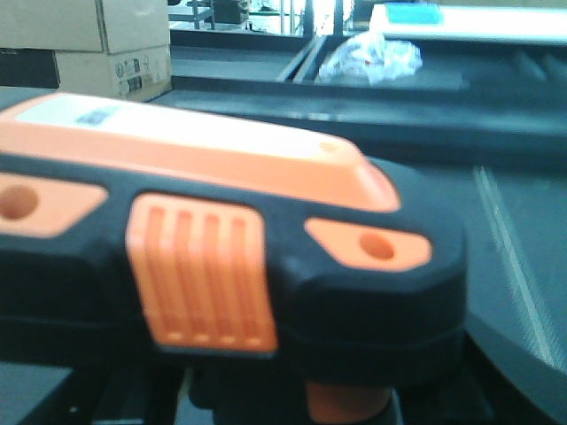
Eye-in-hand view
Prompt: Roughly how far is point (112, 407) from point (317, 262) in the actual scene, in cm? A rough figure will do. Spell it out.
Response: Six centimetres.

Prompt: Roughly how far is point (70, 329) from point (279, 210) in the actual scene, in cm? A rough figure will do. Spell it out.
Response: Four centimetres.

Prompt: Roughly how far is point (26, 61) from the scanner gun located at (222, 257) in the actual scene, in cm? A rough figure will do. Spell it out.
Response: One hundred one centimetres.

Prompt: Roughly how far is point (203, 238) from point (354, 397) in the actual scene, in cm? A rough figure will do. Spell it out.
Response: Five centimetres.

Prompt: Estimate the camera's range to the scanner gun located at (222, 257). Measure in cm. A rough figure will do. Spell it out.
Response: Six centimetres.

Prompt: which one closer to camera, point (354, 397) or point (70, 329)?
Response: Point (70, 329).

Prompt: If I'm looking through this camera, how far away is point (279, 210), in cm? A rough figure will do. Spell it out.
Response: Seven centimetres.

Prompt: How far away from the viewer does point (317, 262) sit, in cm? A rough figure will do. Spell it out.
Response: Six centimetres.

